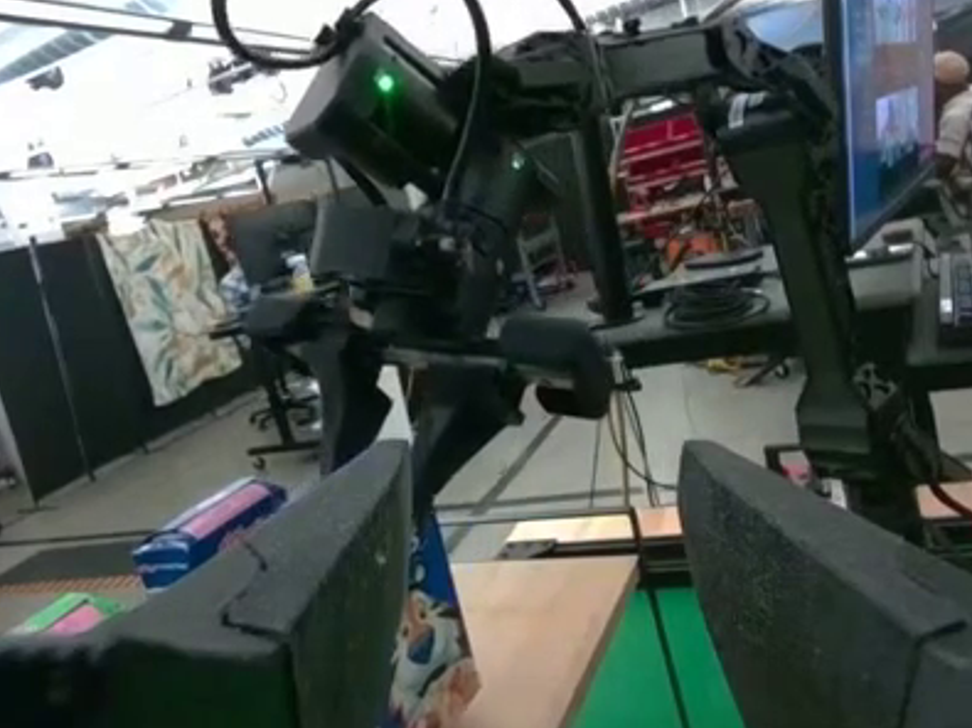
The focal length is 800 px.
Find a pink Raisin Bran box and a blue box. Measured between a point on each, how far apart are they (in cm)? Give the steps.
Pink Raisin Bran box: pixel (431, 670), depth: about 37.9 cm
Blue box: pixel (212, 525), depth: about 38.8 cm
Offset across the image: about 12.7 cm
Depth offset = 38.8 - 37.9 = 0.9 cm
Distance = sqrt(offset across the image^2 + depth offset^2) = sqrt(12.7^2 + 0.9^2) = 12.7 cm
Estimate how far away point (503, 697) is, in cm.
39.6
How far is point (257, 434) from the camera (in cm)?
519.0
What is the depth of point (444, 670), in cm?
38.5
